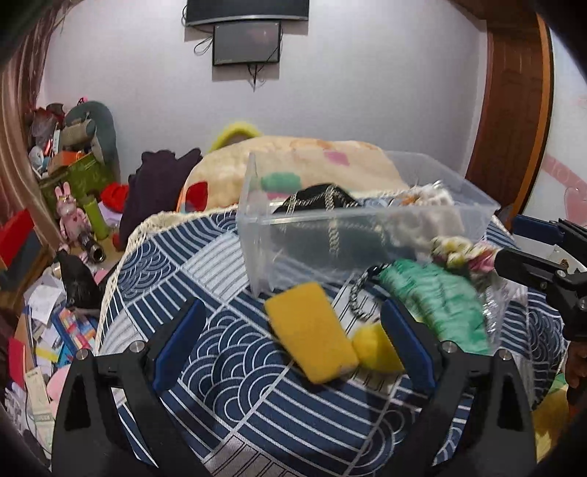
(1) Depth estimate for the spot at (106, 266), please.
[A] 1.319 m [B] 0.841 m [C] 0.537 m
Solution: [C] 0.537 m
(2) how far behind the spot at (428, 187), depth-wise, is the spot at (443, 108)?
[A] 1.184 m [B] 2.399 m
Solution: [A] 1.184 m
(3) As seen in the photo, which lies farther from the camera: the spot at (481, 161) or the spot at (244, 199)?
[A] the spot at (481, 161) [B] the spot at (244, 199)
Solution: [A] the spot at (481, 161)
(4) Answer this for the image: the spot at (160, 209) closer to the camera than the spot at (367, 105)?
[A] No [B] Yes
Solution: [B] Yes
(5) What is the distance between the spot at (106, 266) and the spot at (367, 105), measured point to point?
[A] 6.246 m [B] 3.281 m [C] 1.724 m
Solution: [C] 1.724 m
